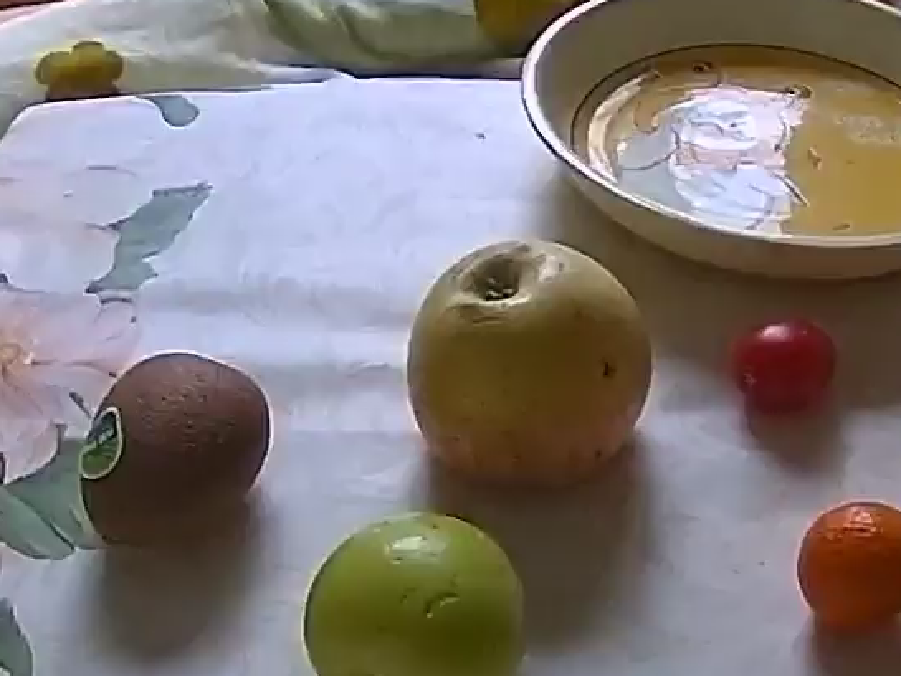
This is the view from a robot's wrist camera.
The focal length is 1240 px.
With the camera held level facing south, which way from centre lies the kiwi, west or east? east
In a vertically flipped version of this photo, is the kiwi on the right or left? left
